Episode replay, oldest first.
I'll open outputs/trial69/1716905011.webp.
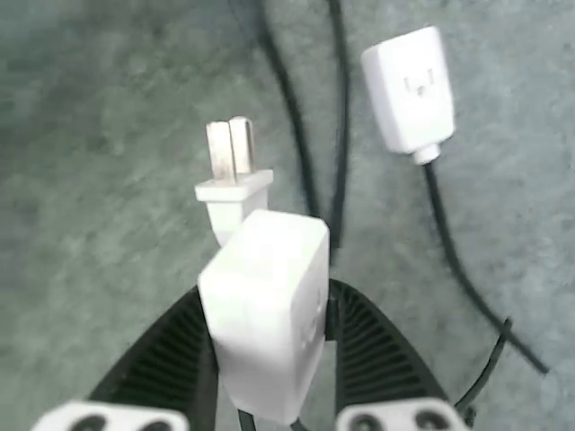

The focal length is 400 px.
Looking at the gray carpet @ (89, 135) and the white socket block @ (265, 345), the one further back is the gray carpet.
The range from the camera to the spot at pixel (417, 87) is 6.9 inches.
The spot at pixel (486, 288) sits 8.9 inches from the camera.
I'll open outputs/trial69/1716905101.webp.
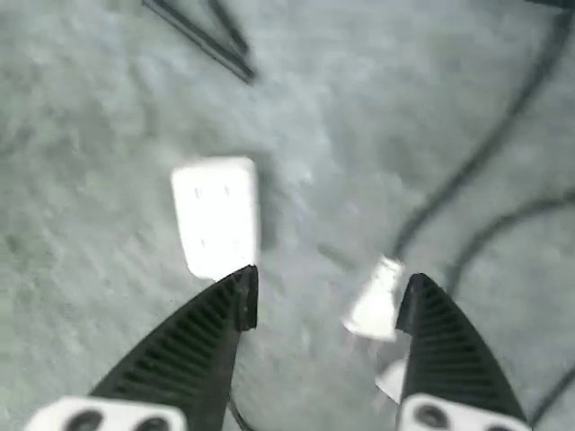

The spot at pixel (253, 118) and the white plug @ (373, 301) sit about 4.0 inches from each other.
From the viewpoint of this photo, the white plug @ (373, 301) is 7.7 inches away.
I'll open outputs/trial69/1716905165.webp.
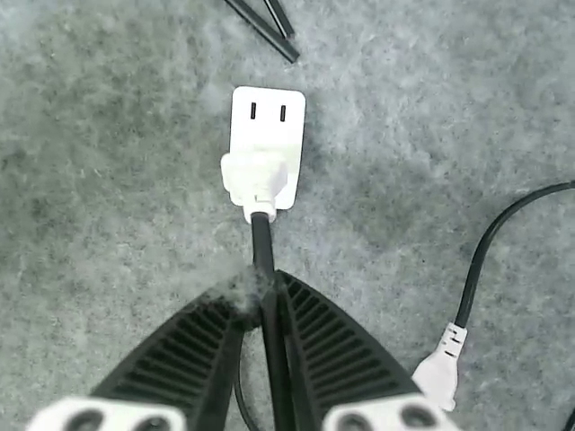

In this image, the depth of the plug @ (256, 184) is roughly 6.2 inches.
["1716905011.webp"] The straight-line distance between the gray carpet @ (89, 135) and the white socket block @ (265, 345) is 4.6 inches.
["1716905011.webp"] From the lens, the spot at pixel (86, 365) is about 6.9 inches away.
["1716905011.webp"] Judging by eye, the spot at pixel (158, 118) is 6.7 inches from the camera.
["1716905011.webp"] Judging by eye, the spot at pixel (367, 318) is 4.5 inches from the camera.
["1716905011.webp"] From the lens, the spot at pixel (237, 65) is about 6.9 inches away.
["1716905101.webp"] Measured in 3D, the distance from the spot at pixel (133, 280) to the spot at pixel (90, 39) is 4.2 inches.
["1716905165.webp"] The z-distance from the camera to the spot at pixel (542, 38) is 7.4 inches.
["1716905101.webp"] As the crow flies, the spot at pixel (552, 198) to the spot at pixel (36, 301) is 9.7 inches.
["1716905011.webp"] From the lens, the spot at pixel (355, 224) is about 7.9 inches away.
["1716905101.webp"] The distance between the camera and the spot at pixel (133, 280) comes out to 7.7 inches.
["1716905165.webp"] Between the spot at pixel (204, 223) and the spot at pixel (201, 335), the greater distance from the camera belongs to the spot at pixel (204, 223).
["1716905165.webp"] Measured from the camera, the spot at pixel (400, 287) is 7.9 inches away.
